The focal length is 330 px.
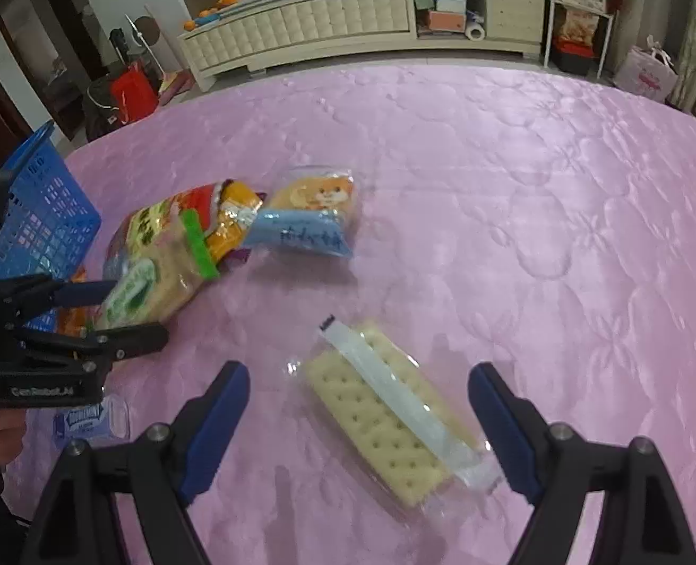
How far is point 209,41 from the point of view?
1133 mm

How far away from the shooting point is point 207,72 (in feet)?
4.29

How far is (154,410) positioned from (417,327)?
0.16 m

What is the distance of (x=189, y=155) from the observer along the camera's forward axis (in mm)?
289

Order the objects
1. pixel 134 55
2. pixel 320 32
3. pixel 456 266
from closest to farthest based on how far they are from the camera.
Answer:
pixel 456 266 < pixel 320 32 < pixel 134 55

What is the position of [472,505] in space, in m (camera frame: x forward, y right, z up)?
(0.111, 0.054, -0.099)

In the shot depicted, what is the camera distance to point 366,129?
249mm

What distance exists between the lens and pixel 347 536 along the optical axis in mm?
114

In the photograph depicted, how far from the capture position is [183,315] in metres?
0.19

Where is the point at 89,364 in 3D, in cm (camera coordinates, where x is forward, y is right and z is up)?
(10.6, -11.5, -3.6)

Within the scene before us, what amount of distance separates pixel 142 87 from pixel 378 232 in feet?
6.59

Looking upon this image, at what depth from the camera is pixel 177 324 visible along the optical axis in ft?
0.62

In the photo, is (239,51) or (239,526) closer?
(239,526)

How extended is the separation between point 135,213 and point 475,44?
1.47 metres

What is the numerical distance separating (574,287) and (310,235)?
0.497 feet

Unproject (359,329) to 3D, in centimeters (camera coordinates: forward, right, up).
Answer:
(15.3, 0.5, -2.2)

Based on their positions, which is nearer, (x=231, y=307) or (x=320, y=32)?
(x=231, y=307)

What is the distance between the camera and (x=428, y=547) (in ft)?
0.34

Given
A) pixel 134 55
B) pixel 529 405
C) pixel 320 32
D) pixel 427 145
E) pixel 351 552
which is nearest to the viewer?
pixel 529 405

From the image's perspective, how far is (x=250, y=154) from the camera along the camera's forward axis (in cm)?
26.4

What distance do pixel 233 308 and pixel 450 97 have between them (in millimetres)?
257

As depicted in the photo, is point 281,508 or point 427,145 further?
point 427,145

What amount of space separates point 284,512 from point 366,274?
134mm
